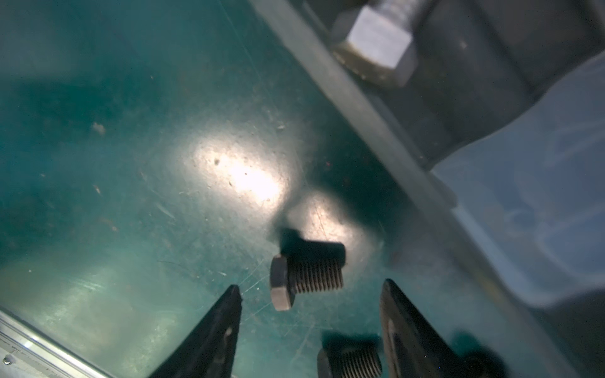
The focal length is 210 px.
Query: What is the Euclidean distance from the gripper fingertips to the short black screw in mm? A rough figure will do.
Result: 10 millimeters
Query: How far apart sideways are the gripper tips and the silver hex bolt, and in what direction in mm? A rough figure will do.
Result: Right by 19 millimeters
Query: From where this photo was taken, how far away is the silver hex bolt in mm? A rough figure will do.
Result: 54 millimeters
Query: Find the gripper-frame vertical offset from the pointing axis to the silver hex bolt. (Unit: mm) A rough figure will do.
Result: Up by 92 millimeters
